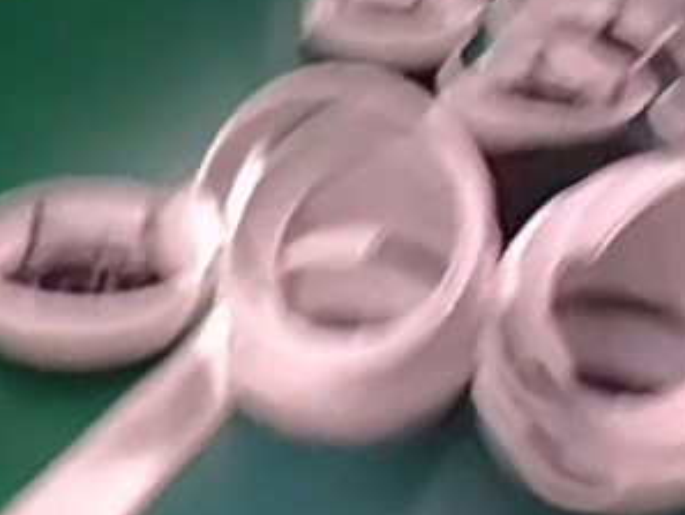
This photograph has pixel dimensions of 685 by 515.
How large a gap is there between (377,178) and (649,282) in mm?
141

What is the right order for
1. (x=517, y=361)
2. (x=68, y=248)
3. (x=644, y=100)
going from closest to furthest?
(x=517, y=361) < (x=68, y=248) < (x=644, y=100)

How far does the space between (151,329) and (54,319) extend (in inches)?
1.85

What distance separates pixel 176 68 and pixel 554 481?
1114mm

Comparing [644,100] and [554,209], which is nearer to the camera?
[554,209]

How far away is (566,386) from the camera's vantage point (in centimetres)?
53.3

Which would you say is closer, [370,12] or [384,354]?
[384,354]

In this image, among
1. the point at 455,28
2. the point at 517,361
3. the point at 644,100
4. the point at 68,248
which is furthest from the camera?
the point at 455,28

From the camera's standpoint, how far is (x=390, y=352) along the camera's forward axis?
55.1cm

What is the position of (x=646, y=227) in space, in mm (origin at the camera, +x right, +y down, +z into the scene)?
(126, -12, 588)

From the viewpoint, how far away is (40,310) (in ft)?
2.05

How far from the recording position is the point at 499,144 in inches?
31.00

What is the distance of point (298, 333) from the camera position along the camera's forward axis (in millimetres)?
604

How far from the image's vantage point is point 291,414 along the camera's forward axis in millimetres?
569

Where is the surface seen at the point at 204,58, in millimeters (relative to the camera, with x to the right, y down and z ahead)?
(-162, -230, 1581)

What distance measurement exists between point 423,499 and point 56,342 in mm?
187

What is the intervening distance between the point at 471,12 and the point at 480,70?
133mm

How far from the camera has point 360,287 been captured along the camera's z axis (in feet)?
2.23

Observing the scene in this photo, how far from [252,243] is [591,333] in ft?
0.53

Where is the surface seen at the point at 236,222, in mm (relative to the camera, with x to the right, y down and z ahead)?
(-47, -15, 600)

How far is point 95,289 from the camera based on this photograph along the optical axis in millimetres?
638

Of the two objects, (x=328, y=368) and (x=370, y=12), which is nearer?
(x=328, y=368)

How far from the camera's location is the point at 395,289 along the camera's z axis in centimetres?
67.0
